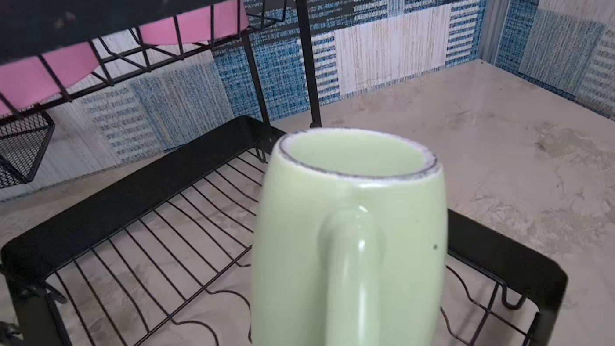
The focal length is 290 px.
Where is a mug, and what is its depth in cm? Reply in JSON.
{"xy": [351, 219], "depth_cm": 7.5}
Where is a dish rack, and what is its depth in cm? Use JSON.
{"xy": [128, 276], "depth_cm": 31.0}
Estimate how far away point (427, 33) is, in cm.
60.5
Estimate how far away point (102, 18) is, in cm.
11.3
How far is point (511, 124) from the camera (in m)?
0.475
